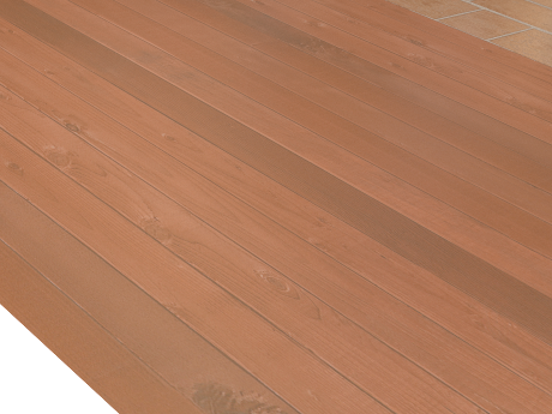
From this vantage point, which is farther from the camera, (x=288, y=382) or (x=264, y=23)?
(x=264, y=23)

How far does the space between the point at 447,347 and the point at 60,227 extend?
112 cm

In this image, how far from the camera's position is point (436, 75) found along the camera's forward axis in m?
4.59

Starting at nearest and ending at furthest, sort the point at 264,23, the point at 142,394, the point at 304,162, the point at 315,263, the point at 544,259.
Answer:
the point at 142,394
the point at 315,263
the point at 544,259
the point at 304,162
the point at 264,23

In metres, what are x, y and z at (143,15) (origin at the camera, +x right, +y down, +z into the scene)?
(-0.60, -0.87, 4.73)

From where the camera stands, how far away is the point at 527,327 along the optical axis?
9.77 ft

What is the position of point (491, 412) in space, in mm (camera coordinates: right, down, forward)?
(511, 486, 2630)

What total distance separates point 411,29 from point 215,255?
7.87 ft

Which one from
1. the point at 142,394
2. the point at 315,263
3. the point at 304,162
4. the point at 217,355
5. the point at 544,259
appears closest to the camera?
the point at 142,394

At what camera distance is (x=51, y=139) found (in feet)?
11.6

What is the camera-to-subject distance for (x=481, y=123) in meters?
4.19

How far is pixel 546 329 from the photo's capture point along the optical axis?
2982mm

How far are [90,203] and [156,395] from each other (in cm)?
89

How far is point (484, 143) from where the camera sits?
4021 millimetres

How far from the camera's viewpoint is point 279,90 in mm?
4182

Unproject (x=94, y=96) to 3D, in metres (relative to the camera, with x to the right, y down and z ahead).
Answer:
(-0.67, -0.41, 3.88)

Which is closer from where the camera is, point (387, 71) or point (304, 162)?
point (304, 162)

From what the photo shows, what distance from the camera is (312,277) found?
9.92 feet

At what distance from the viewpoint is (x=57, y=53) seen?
4.19 m

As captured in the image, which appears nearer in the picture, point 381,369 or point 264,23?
point 381,369

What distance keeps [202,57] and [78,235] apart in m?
1.55

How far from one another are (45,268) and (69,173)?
0.55 metres

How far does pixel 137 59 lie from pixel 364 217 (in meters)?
1.37
